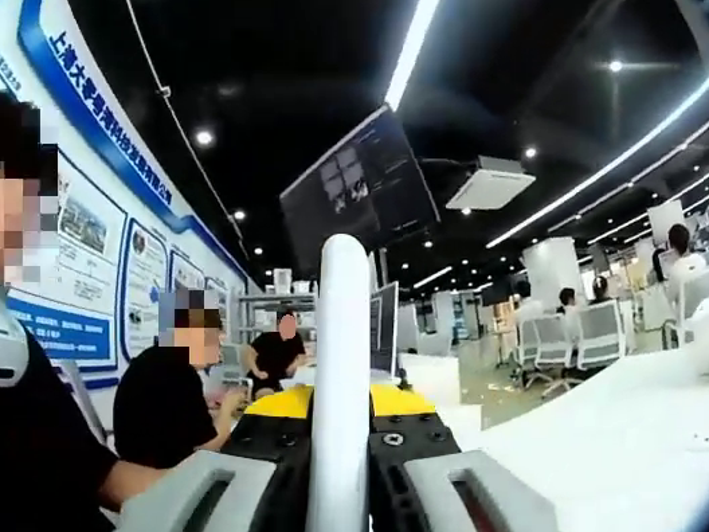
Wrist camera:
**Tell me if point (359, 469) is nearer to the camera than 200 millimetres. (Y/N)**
Y

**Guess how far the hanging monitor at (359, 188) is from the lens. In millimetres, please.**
782

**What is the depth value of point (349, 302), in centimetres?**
10.8

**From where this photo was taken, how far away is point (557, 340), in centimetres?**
229.2

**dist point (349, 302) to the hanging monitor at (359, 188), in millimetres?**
714

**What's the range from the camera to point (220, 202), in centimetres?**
337.6

